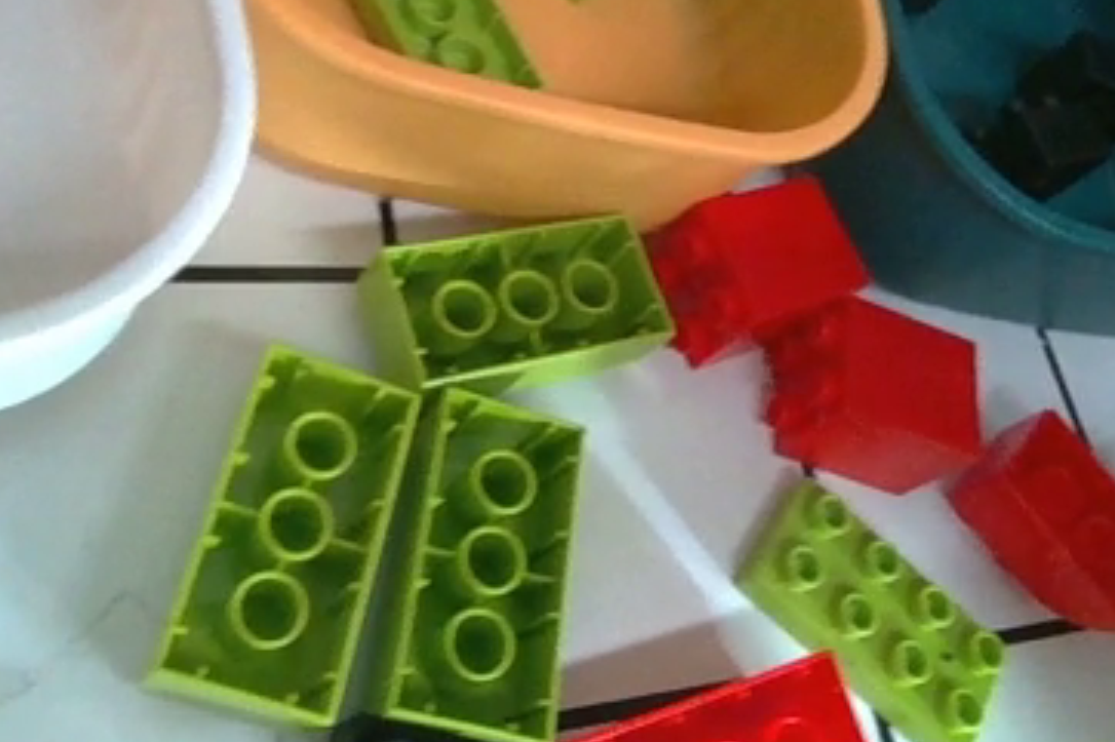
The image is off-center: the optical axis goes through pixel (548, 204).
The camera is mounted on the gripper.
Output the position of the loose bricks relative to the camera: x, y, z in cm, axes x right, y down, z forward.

(-1.2, 6.8, 23.9)

